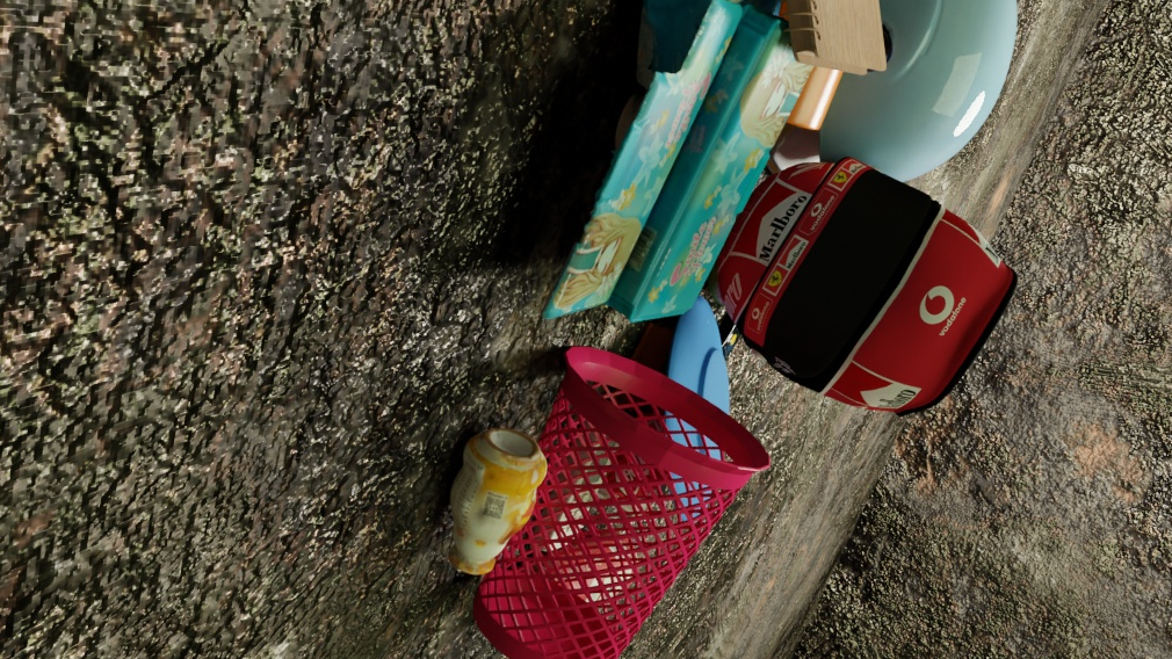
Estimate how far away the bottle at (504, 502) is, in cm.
79.2
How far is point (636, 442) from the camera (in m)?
1.021
